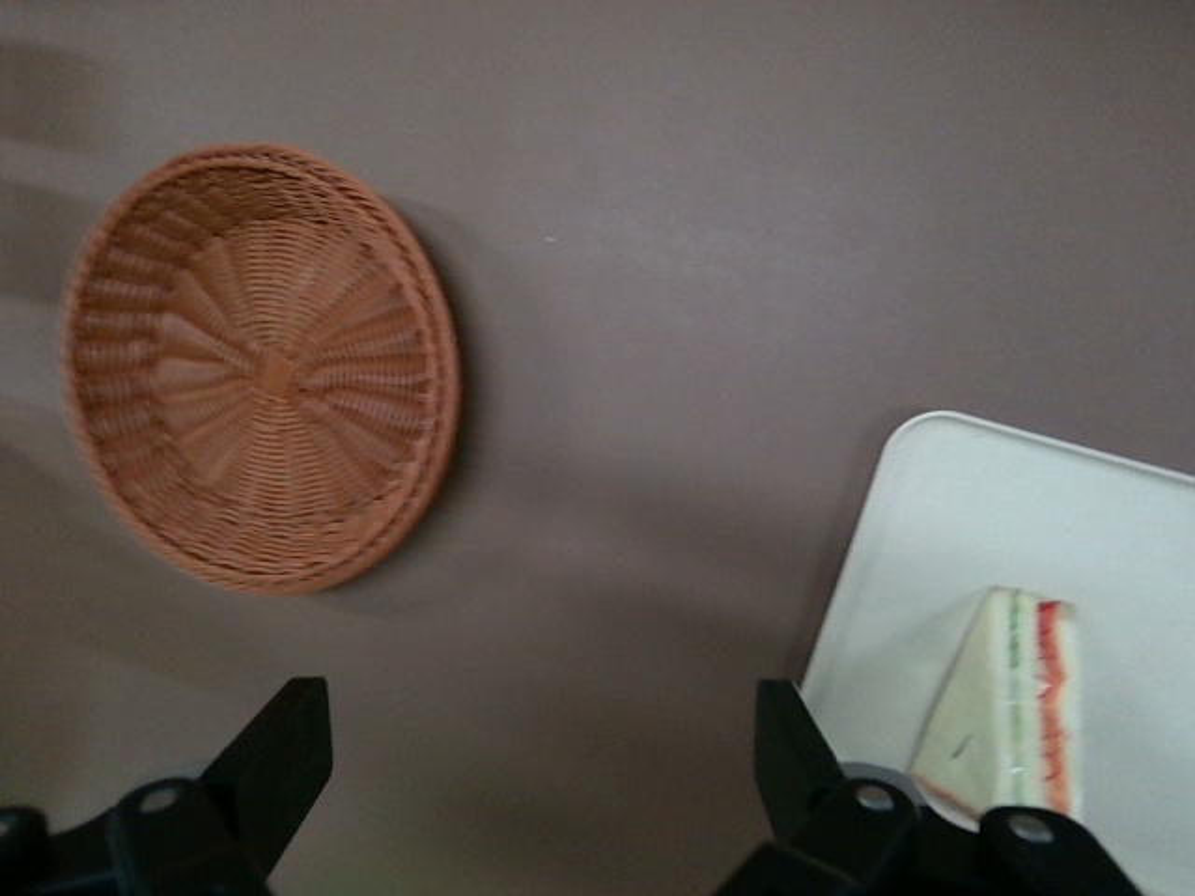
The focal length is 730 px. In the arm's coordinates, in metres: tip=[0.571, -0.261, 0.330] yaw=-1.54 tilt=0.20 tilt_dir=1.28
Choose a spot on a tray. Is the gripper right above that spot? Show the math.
Tray: at (1048, 540)
Where the gripper would land: (673, 484)
Error right in the picture: about 0.232 m
Error up in the picture: about -0.031 m
Picture right, in the arm's axes = (cos(yaw), sin(yaw)) = (cos(-1.54), sin(-1.54)) = (0.031, -1.000)
Picture up, in the arm's axes = (-sin(yaw), cos(yaw)) = (1.000, 0.031)
Move = error right * picture right + error up * picture up = 0.232 * (0.031, -1.000) + (-0.031) * (1.000, 0.031) = (-0.024, -0.233) m
Target = tip + move = (0.571, -0.261) + (-0.024, -0.233) = (0.547, -0.494) m
Distance to move = sqrt((-0.024)^2 + (-0.233)^2) = 0.234 m
Lined up (within 0.02 m)? 0.234 >= 0.02, so no
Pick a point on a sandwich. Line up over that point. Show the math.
Sandwich: at (1020, 700)
Where the gripper would land: (673, 484)
Error right in the picture: about 0.202 m
Error up in the picture: about -0.113 m
Picture right, in the arm's axes = (cos(yaw), sin(yaw)) = (cos(-1.54), sin(-1.54)) = (0.031, -1.000)
Picture up, in the arm's axes = (-sin(yaw), cos(yaw)) = (1.000, 0.031)
Move = error right * picture right + error up * picture up = 0.202 * (0.031, -1.000) + (-0.113) * (1.000, 0.031) = (-0.107, -0.206) m
Target = tip + move = (0.571, -0.261) + (-0.107, -0.206) = (0.464, -0.467) m
Distance to move = sqrt((-0.107)^2 + (-0.206)^2) = 0.232 m
Lined up before moving (within 0.02 m)? 0.232 >= 0.02, so no
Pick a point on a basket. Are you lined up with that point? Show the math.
Basket: at (262, 363)
Where the gripper would land: (673, 484)
Error right in the picture: about -0.289 m
Error up in the picture: about 0.085 m
Picture right, in the arm's axes = (cos(yaw), sin(yaw)) = (cos(-1.54), sin(-1.54)) = (0.031, -1.000)
Picture up, in the arm's axes = (-sin(yaw), cos(yaw)) = (1.000, 0.031)
Move = error right * picture right + error up * picture up = -0.289 * (0.031, -1.000) + 0.085 * (1.000, 0.031) = (0.076, 0.292) m
Target = tip + move = (0.571, -0.261) + (0.076, 0.292) = (0.647, 0.031) m
Distance to move = sqrt(0.076^2 + 0.292^2) = 0.302 m
Lined up (within 0.02 m)? 0.302 >= 0.02, so no
